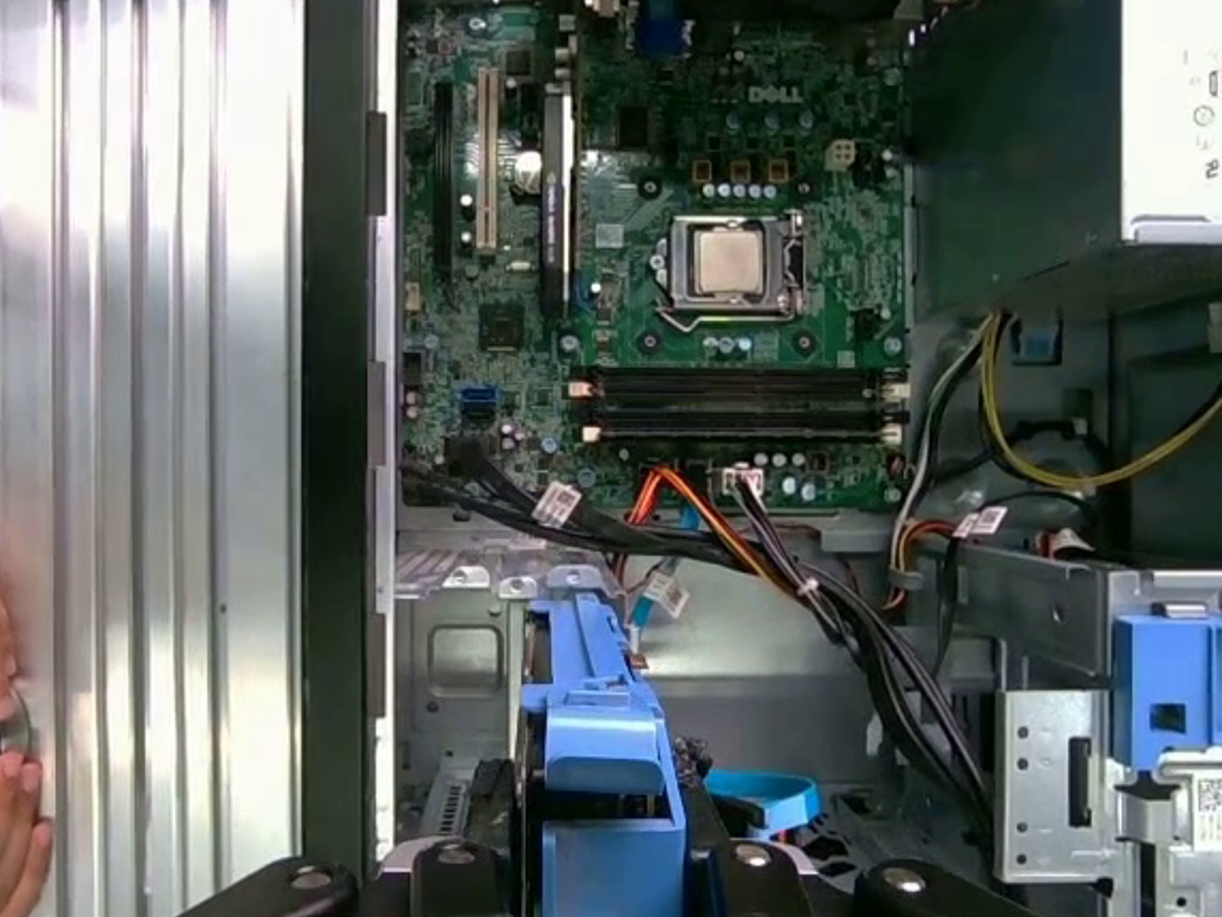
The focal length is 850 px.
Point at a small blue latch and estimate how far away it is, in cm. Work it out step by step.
Location: (1167, 657)
Opposite edges: (1166, 618), (1166, 749)
Size in pixels = 749 - 618 = 131 px
Actual size: about 4.0 cm
Depth = focal length * actual size / size in pixels = 850 * 4.0 / 131 = 26.0 cm
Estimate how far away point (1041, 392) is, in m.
0.421
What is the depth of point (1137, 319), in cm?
40.2
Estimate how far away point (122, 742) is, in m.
0.428
